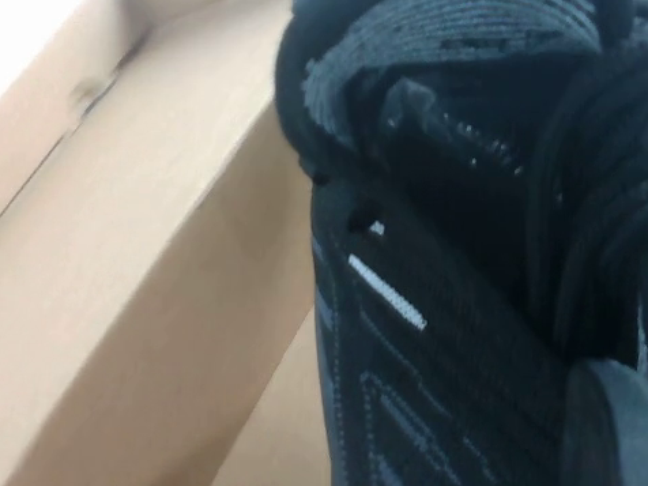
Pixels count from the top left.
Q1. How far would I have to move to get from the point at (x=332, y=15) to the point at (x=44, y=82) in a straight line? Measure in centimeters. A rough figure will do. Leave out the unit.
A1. 39

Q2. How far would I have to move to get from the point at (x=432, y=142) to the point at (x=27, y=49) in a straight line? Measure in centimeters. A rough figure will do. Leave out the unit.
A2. 39

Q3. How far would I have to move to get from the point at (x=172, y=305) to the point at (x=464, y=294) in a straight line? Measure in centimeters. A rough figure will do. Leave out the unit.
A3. 20

